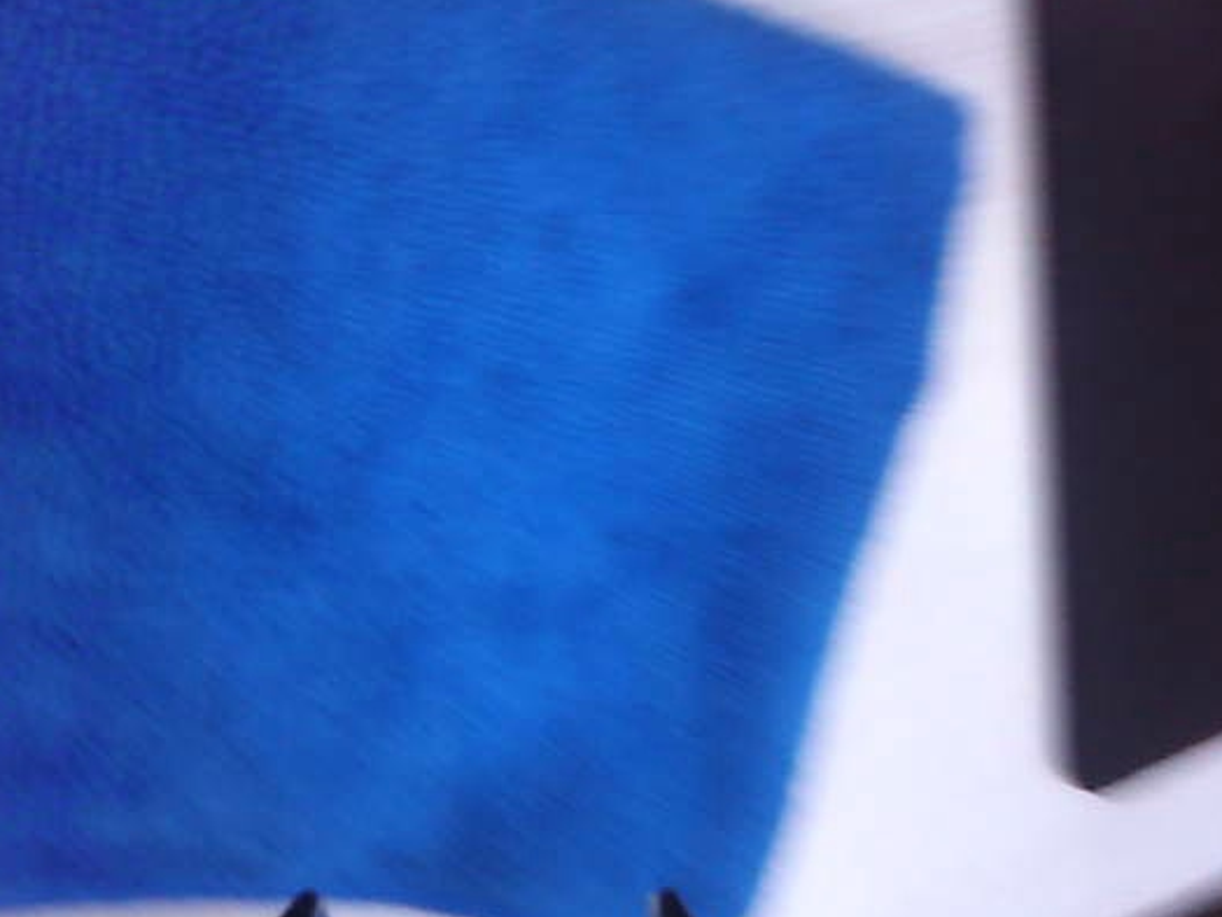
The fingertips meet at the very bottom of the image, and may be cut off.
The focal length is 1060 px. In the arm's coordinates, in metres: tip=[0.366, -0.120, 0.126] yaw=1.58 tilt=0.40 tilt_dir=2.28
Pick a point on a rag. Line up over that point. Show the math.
Rag: at (367, 400)
Where the gripper would land: (387, 576)
Error right in the image ≈ -0.003 m
Error up in the image ≈ 0.029 m
Image right, in the arm's axes = (cos(yaw), sin(yaw)) = (cos(1.58), sin(1.58)) = (-0.009, 1.000)
Image up, in the arm's axes = (-sin(yaw), cos(yaw)) = (-1.000, -0.009)
Move = error right * image right + error up * image up = -0.003 * (-0.009, 1.000) + 0.029 * (-1.000, -0.009) = (-0.029, -0.003) m
Target = tip + move = (0.366, -0.120) + (-0.029, -0.003) = (0.337, -0.123) m
Length of the move = sqrt((-0.029)^2 + (-0.003)^2) = 0.029 m
Lined up already (within 0.02 m)? 0.029 >= 0.02, so no
